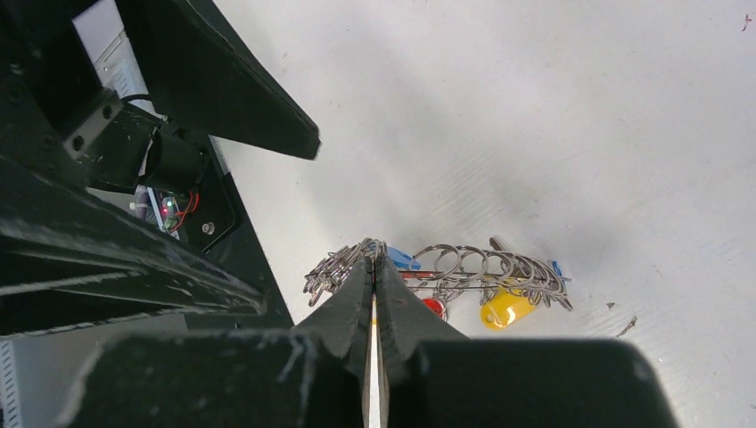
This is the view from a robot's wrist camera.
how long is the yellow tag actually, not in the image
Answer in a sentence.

I make the yellow tag about 1.4 in.

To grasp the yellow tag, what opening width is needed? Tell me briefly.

Somewhere near 0.9 in.

